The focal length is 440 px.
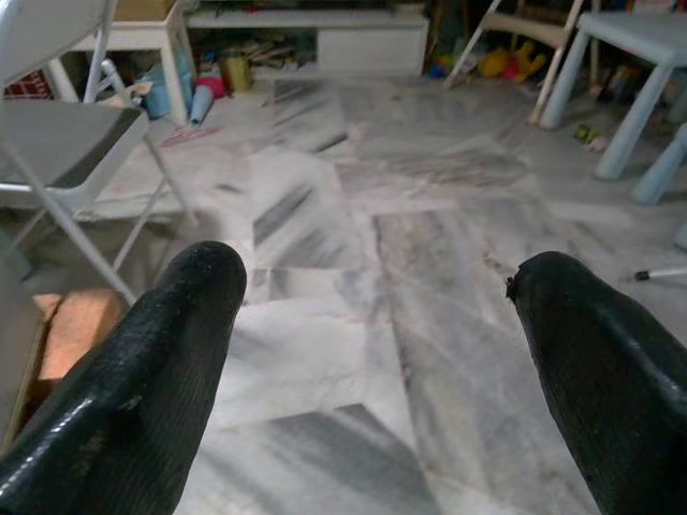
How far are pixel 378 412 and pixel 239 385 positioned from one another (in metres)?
0.299

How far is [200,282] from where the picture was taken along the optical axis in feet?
0.293

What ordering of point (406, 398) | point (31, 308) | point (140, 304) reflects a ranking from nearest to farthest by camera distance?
point (140, 304) → point (31, 308) → point (406, 398)

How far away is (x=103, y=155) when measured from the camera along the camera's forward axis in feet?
2.892

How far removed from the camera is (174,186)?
1.226 m

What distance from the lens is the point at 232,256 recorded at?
0.462ft

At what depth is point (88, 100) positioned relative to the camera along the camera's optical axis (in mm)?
1052

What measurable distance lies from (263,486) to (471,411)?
1.434ft

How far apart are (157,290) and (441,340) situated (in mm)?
1001

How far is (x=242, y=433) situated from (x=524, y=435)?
56.3 cm

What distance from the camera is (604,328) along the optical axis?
0.234 feet

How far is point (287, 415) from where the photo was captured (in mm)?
889

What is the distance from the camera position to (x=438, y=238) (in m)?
1.302

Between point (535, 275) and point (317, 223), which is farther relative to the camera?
point (317, 223)

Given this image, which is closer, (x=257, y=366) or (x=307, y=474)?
(x=307, y=474)

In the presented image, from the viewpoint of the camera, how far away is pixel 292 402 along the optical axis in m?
0.908

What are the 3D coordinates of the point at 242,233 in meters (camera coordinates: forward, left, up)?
(1.301, 0.305, 0.059)

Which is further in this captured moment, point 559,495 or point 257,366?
point 257,366

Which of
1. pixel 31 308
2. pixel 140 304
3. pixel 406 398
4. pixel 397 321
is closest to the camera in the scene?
pixel 140 304

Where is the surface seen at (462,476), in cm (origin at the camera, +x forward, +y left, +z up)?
(81.3, -22.0, -41.8)

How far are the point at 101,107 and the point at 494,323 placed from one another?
107.7 cm

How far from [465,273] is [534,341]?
114.4 centimetres

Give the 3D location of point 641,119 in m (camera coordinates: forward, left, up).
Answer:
(1.451, -0.992, 0.447)
